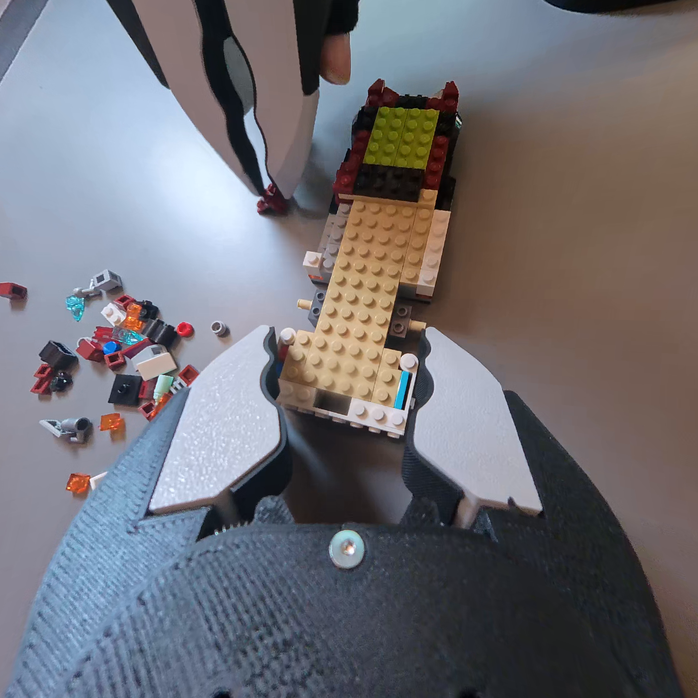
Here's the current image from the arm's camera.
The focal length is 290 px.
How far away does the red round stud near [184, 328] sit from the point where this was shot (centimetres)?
16.6 cm
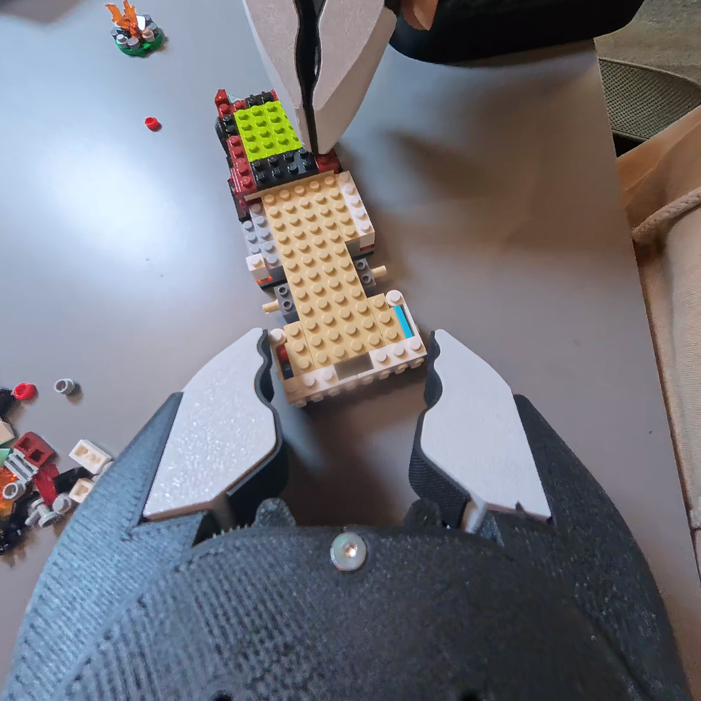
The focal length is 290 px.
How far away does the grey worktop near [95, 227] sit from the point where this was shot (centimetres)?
17.3 cm
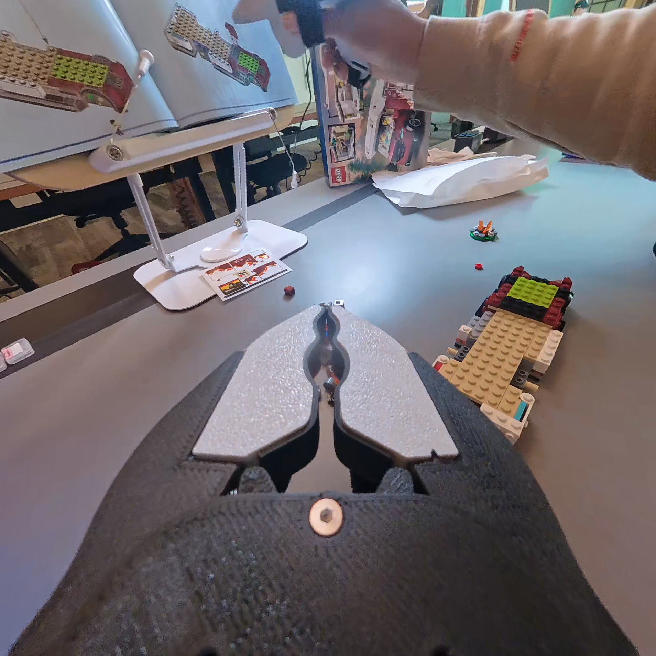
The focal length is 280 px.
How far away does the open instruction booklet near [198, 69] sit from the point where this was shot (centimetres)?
27.0 cm
